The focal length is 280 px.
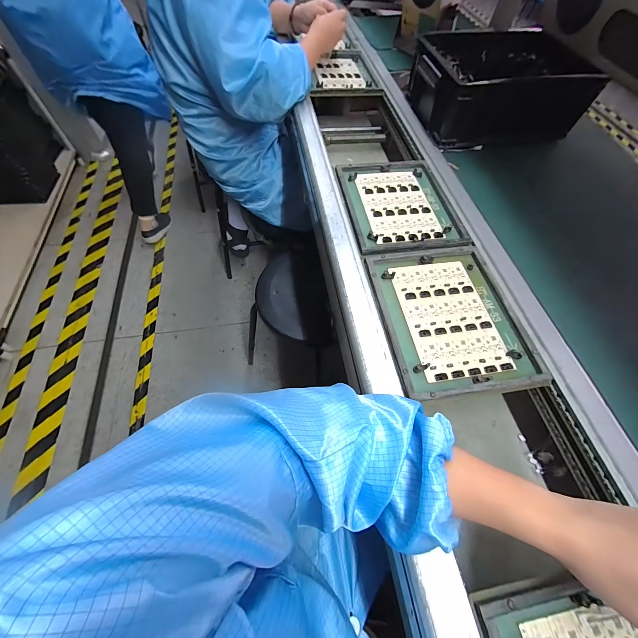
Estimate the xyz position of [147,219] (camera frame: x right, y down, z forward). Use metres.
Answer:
(-0.825, -0.481, 1.346)

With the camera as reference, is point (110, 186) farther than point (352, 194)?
Yes

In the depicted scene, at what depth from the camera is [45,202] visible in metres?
1.42

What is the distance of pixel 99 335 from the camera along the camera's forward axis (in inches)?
45.97

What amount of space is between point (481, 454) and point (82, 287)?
1.61m

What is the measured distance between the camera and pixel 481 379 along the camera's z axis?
0.37m

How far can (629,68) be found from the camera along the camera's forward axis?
0.47 meters

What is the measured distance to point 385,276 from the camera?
0.45 m

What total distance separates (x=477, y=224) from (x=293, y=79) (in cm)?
53.2

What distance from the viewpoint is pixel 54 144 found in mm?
1578

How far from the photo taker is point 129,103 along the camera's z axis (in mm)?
1067

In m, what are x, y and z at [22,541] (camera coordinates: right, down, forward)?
(-0.129, 0.097, 0.122)

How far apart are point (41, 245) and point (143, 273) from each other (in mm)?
501

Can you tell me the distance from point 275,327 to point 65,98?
1256 millimetres

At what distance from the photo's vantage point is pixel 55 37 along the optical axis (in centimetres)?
87.9

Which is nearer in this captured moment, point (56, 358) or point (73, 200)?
point (56, 358)

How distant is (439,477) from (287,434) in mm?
134

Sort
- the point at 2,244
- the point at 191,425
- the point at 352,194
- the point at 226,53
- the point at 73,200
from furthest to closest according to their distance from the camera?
the point at 73,200, the point at 2,244, the point at 226,53, the point at 352,194, the point at 191,425

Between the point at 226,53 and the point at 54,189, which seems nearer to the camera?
the point at 226,53

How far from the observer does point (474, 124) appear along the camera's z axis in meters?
0.58

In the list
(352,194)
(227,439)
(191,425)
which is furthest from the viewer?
(352,194)

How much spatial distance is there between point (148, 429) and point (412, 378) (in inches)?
11.84

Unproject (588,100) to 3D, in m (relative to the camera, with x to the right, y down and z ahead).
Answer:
(0.545, -0.443, 0.566)
